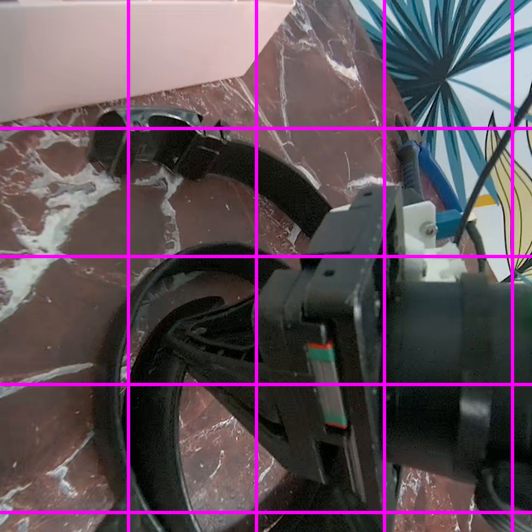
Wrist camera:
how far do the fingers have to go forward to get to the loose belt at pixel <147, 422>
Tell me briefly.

The loose belt at pixel <147, 422> is 0.068 meters ahead.

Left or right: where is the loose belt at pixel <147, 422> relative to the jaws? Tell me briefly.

Left, I think.

